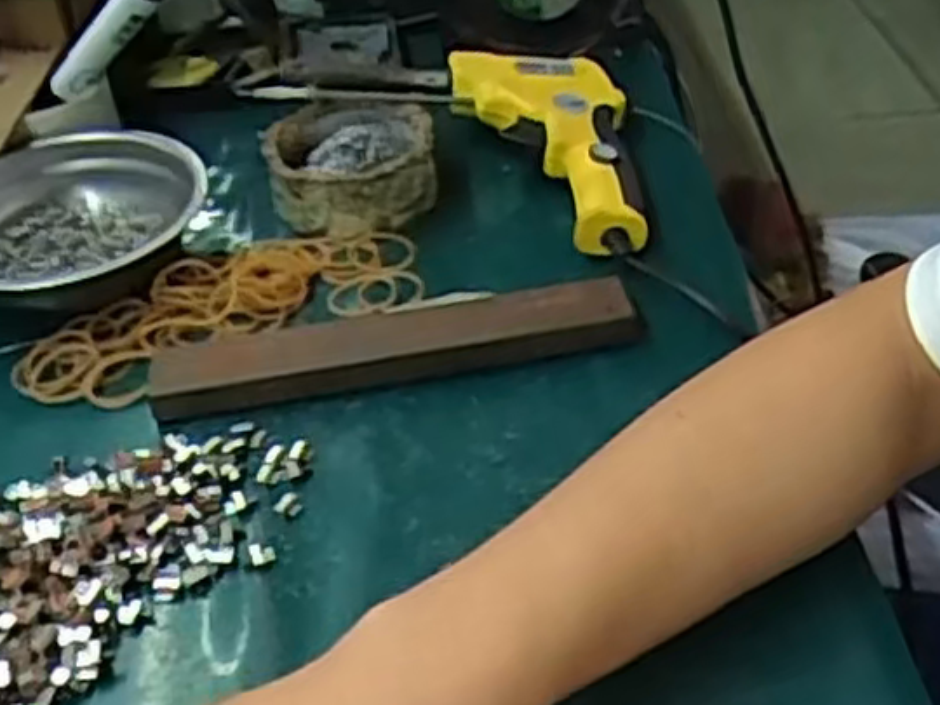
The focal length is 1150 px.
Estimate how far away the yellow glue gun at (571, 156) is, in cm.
56.4
